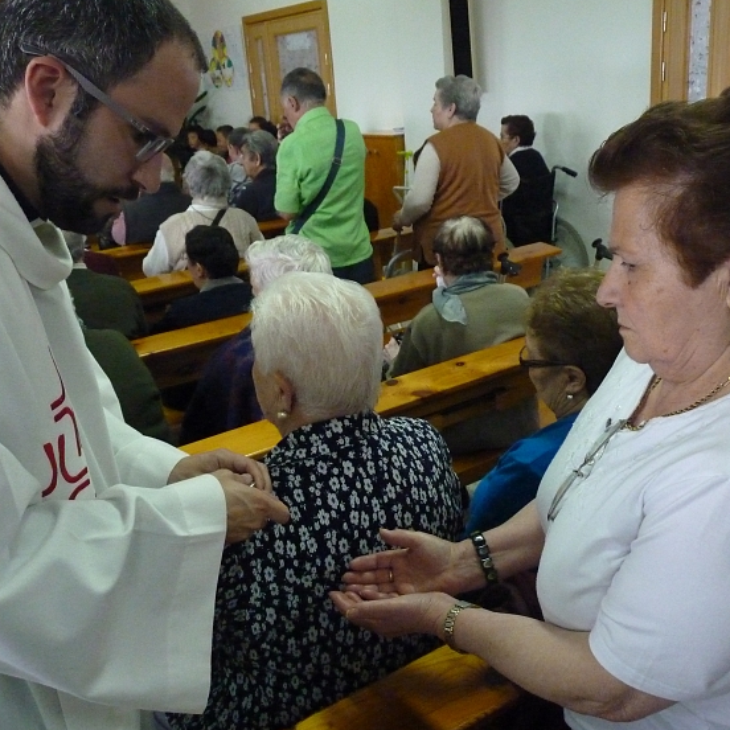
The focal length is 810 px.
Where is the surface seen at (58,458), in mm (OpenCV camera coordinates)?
(-423, 129, 1113)

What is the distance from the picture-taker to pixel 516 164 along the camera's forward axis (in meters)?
5.60

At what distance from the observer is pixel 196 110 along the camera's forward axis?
390 inches

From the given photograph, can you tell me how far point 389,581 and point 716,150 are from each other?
2.66 feet

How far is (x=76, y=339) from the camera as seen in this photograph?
1.29 meters

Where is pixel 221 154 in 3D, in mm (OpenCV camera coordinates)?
(-1426, -2097, 8021)

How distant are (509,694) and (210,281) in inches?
88.5

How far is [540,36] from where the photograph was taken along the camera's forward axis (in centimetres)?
580

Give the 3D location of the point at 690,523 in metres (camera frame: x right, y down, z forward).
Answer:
(0.35, 0.17, 0.85)

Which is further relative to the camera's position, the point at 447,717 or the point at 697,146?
the point at 447,717

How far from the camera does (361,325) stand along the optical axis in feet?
4.52

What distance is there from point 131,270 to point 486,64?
3279 mm

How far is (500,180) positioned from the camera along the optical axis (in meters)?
4.55

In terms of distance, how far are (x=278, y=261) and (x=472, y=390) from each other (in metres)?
0.72

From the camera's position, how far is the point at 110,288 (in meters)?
3.10

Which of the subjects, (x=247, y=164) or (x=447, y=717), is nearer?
(x=447, y=717)

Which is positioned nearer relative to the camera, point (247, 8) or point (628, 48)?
point (628, 48)

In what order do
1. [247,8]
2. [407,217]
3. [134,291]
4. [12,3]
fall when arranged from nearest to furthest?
[12,3]
[134,291]
[407,217]
[247,8]

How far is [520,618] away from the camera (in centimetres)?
110

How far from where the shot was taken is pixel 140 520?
1031 millimetres

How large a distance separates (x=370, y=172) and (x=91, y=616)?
681 cm

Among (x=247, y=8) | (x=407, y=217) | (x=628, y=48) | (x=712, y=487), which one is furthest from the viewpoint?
(x=247, y=8)

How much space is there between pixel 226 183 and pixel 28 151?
2.97 metres
